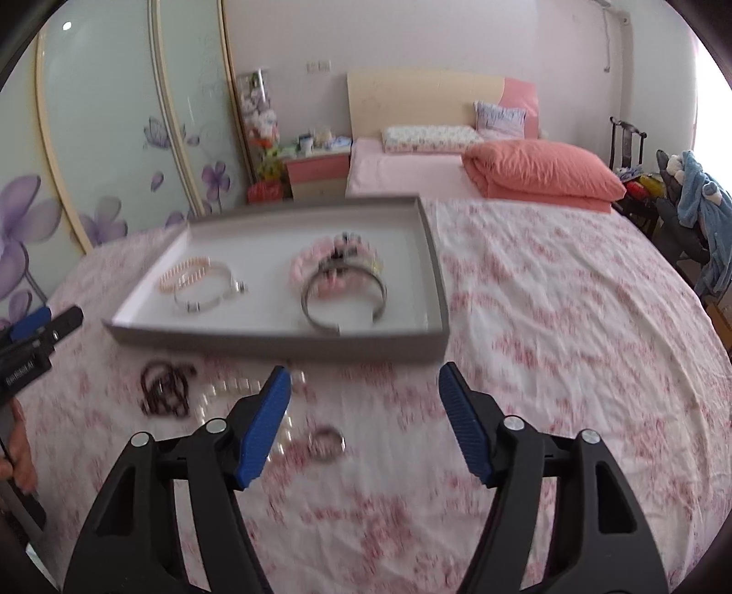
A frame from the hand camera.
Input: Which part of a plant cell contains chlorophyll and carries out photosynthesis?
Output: The chloroplast
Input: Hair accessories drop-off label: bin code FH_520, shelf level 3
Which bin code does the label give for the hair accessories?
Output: The label gives the bin code FH_520.
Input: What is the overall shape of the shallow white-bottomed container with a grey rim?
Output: Rectangular
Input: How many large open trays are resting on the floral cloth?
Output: Just one
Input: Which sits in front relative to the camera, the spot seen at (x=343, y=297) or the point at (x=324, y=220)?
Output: spot seen at (x=343, y=297)
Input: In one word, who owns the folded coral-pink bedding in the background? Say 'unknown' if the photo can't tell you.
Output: Unknown
